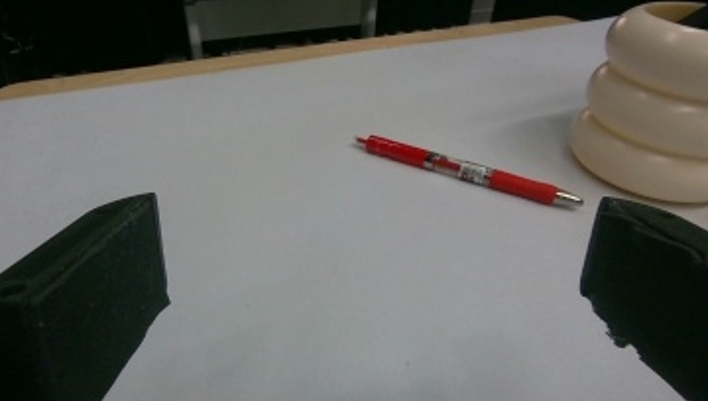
<question>depth of the pen at pixel (472, 170)
Use mm. Leave out the unit.</question>
<answer>277</answer>
<question>Length of the straight line joining the spot at pixel (386, 339) and the cup at pixel (671, 107) (mm)? Leave out the unit.</question>
<answer>205</answer>
<question>the depth at the cup at pixel (671, 107) (mm)? Leave out the unit.</question>
<answer>243</answer>
<question>Need to know the nearer one: the spot at pixel (229, 384) or the spot at pixel (516, 291).</question>
<answer>spot at pixel (229, 384)</answer>
<question>Estimate depth: the spot at pixel (496, 252). Use mm. Leave out the unit.</question>
<answer>232</answer>
<question>How far off is the spot at pixel (386, 339) from whoever took this picture (mm)? Leave out the unit.</question>
<answer>186</answer>
<question>Give the depth of the spot at pixel (311, 142) relative to the camera. Use mm. Leave out the unit.</question>
<answer>314</answer>
